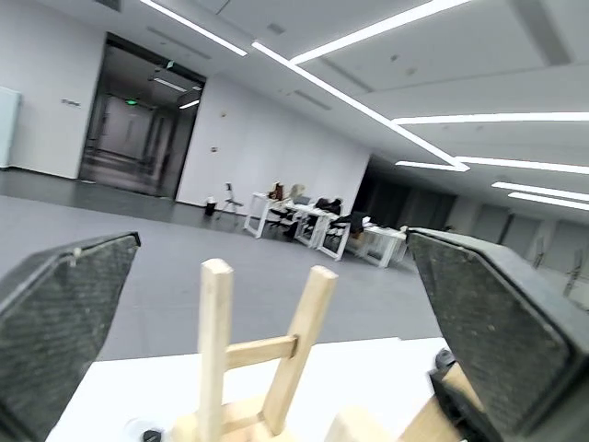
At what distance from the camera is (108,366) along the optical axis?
41.5 centimetres

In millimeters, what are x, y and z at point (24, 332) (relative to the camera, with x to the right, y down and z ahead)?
(-50, 20, 52)

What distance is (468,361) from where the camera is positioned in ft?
0.23

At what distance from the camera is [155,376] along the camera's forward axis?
1.392 ft

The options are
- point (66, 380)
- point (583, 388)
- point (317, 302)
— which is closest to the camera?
point (583, 388)

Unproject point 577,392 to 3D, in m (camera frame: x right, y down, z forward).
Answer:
(0.048, 0.027, 0.045)

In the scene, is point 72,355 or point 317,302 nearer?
point 72,355

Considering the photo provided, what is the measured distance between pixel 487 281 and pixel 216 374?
0.29m

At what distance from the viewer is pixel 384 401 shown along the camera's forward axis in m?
0.53

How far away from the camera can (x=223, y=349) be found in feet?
0.94

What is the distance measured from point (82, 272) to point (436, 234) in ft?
0.31

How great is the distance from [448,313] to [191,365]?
1.595 ft

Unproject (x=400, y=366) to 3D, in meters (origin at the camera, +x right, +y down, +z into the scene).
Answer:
(0.272, 0.332, 0.670)

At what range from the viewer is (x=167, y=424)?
1.166ft

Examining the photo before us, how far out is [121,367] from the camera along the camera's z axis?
0.42 metres

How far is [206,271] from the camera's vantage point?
0.27 meters

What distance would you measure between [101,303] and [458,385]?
0.34 meters

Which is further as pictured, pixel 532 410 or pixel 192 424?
pixel 192 424

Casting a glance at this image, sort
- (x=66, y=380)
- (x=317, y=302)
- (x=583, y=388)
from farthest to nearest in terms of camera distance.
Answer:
(x=317, y=302) > (x=66, y=380) > (x=583, y=388)

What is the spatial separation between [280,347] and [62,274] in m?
0.31

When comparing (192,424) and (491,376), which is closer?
(491,376)

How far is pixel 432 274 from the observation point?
0.08m

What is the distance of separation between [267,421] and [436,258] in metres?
0.42
